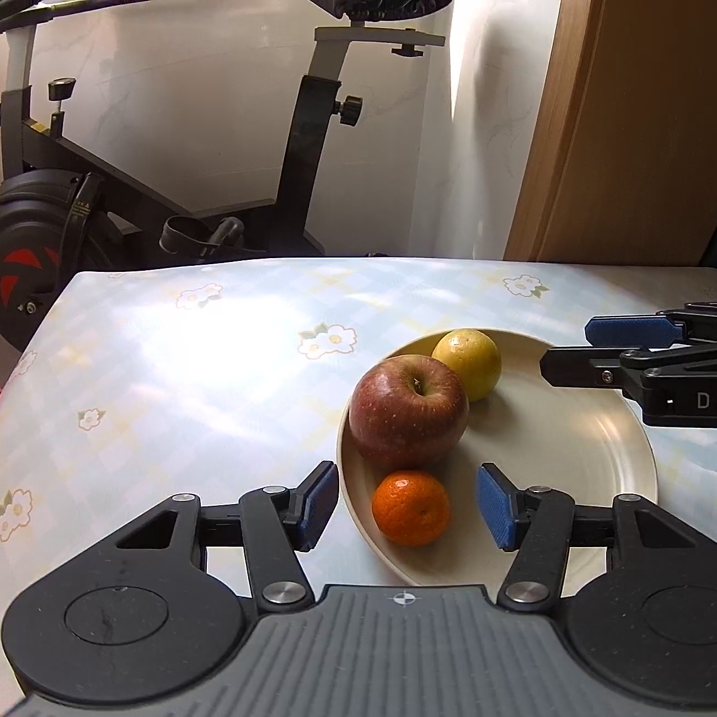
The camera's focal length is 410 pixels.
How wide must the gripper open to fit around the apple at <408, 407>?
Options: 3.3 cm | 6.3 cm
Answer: 6.3 cm
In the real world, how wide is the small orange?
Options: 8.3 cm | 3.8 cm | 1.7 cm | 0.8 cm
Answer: 3.8 cm
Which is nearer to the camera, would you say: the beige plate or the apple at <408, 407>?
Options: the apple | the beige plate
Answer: the apple
